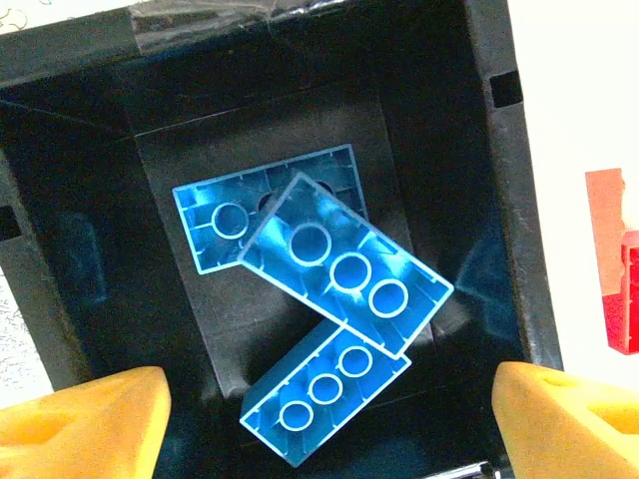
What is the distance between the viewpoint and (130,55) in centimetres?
8.0

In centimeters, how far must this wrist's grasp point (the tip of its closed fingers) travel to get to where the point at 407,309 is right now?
4.9

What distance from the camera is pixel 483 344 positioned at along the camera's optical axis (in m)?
0.123

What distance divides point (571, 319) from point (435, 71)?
139 mm

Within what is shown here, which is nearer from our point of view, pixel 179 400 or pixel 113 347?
pixel 113 347

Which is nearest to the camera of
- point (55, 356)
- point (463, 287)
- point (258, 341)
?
point (55, 356)

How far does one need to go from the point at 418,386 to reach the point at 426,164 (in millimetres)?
106

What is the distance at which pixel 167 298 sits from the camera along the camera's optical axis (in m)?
0.142

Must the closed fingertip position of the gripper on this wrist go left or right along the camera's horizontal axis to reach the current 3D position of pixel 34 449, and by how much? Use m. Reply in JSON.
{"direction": "left", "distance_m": 0.046}

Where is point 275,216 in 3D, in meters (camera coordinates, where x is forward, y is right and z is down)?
(0.124, -0.015, -0.008)

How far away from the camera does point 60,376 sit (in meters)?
0.089

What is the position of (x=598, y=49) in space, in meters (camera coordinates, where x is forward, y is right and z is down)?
(0.160, 0.115, -0.079)

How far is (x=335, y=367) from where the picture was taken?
147 mm

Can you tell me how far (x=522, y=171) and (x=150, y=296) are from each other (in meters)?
0.117

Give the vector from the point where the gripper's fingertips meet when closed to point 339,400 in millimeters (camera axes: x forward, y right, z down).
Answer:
(58, 5, 28)

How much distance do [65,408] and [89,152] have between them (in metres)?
0.075

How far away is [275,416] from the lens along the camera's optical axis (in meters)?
0.150

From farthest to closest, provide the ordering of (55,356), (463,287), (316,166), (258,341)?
(258,341) > (316,166) > (463,287) > (55,356)

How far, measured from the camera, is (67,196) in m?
0.099

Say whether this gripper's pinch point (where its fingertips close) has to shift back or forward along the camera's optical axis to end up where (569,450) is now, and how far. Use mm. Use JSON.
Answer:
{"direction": "back", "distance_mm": 28}

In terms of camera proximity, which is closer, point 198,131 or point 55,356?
point 55,356

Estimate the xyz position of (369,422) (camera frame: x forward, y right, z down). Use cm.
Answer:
(16.8, 2.0, 7.9)

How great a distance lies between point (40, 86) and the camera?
0.082 meters

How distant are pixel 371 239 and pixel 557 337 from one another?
5.9 centimetres

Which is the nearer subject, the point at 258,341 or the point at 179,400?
the point at 179,400

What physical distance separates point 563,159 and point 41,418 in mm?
196

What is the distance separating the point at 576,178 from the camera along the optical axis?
0.169m
